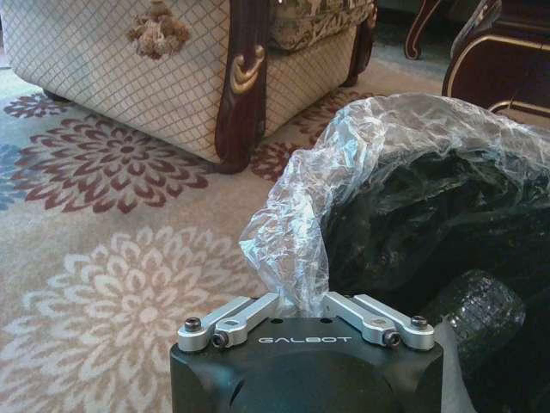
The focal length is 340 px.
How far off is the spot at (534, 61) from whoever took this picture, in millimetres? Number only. 554
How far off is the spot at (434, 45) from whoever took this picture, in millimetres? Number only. 2125
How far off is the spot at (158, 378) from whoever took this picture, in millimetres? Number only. 514
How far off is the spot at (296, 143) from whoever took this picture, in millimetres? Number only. 1076
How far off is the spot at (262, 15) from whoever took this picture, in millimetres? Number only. 724
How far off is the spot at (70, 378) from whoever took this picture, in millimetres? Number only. 505
